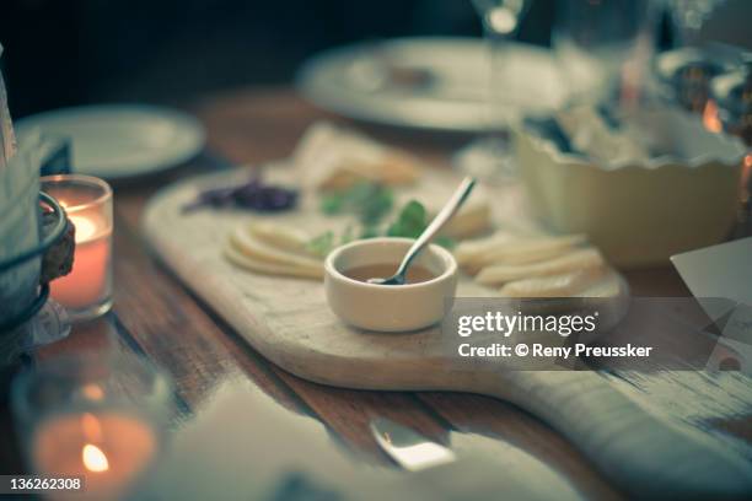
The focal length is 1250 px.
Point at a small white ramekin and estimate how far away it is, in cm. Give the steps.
Pixel: (390, 296)
Endpoints: (325, 283), (455, 290)
Span in the image = sqrt((455 - 325)^2 + (290 - 283)^2) = 130 px
Real span: about 6.9 cm
Depth = focal length * real span / span in the image = 1250 * 6.9 / 130 = 66.3 cm
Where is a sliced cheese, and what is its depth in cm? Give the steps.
Pixel: (540, 267)
Endpoints: (476, 279), (601, 257)
Span in the image = sqrt((601 - 476)^2 + (279 - 257)^2) = 127 px
Real span: about 7.3 cm
Depth = focal length * real span / span in the image = 1250 * 7.3 / 127 = 71.9 cm
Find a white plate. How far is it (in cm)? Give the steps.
Pixel: (435, 81)
Endpoints: (297, 81), (560, 86)
Span in the image = sqrt((560 - 297)^2 + (86 - 81)^2) = 263 px
Real span: about 23.4 cm
Depth = focal length * real span / span in the image = 1250 * 23.4 / 263 = 111.2 cm
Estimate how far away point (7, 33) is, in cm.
140.1
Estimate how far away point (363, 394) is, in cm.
64.8
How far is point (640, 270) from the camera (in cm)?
76.8
